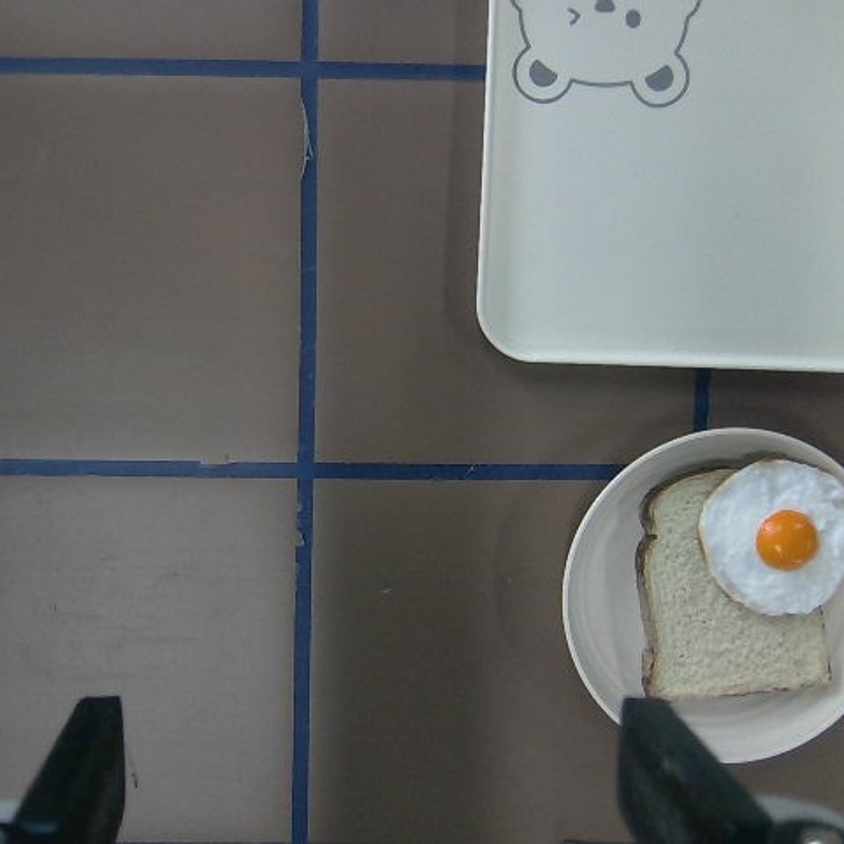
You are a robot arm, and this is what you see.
In the frame, is the plate at column 748, row 728 left or right of the gripper jaws?
Answer: Right
Which sideways move, left or right, gets the gripper away from the fried egg?
Answer: Left
In the image, which vertical direction moves the gripper away from the plate at column 748, row 728?
Answer: Up
Along the horizontal axis, is the bread left of the end effector?
Answer: No
